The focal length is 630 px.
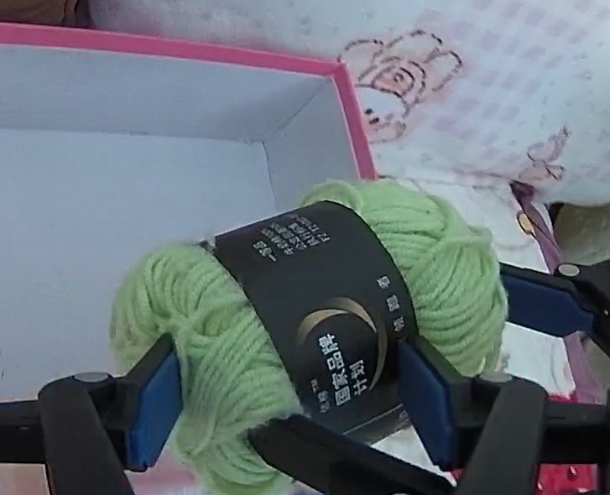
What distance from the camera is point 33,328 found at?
336mm

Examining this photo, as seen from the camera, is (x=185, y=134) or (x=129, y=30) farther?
(x=185, y=134)

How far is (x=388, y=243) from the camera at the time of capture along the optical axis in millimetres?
164

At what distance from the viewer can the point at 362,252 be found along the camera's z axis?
0.15 meters

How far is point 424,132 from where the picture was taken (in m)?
0.48

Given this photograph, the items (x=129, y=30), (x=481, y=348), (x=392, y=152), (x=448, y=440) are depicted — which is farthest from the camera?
(x=392, y=152)

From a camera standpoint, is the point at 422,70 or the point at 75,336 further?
the point at 422,70

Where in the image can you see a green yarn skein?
[309, 323]

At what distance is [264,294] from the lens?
143mm

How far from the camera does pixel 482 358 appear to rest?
0.17 metres

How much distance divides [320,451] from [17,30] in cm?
25.8

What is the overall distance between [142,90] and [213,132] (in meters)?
0.08

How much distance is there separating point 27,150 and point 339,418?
0.30 m

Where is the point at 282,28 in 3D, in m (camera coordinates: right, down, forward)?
(-0.013, -0.128, 0.351)

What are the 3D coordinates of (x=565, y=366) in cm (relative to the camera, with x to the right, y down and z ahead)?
(24.2, 11.3, 54.2)

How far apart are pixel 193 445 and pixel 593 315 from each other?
12.2 centimetres

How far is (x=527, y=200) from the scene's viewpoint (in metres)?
0.60

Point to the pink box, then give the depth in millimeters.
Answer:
(107, 38), 301 millimeters

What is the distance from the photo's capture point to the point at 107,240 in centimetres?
37.4
